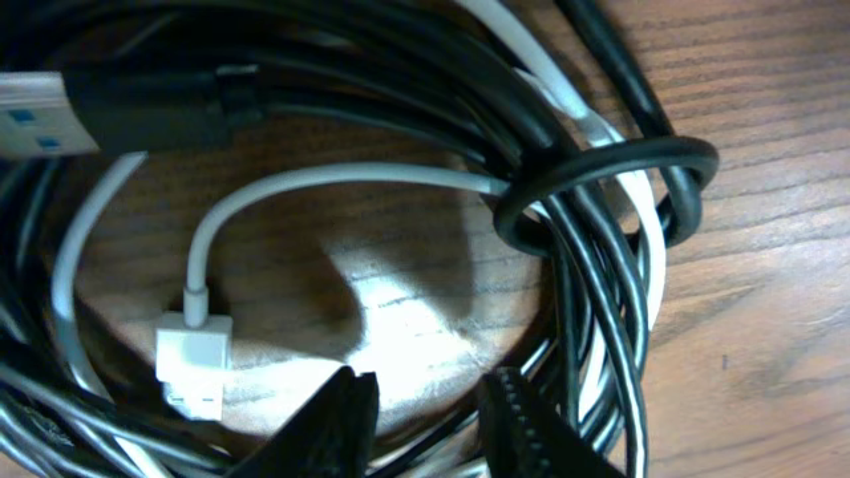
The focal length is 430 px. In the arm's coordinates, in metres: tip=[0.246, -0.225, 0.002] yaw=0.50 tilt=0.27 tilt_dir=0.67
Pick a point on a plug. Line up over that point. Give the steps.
Plug: pixel (193, 347)
Spot straight below the gripper: (408, 353)
Error right in the image ≈ -0.046 m
Error up in the image ≈ 0.014 m
Image right, in the arm's axes = (cos(yaw), sin(yaw)) = (cos(0.50), sin(0.50)) = (0.878, 0.479)
Image up, in the arm's axes = (-sin(yaw), cos(yaw)) = (-0.479, 0.878)
Move = error right · image right + error up · image up = -0.046 · (0.878, 0.479) + 0.014 · (-0.479, 0.878) = (-0.047, -0.010) m
Goal = tip + move = (0.246, -0.225) + (-0.047, -0.010) = (0.199, -0.235) m
Length of the move = √((-0.047)² + (-0.010)²) = 0.048 m
Lined up before moving (within 0.02 m)? 0.048 ≥ 0.02, so no
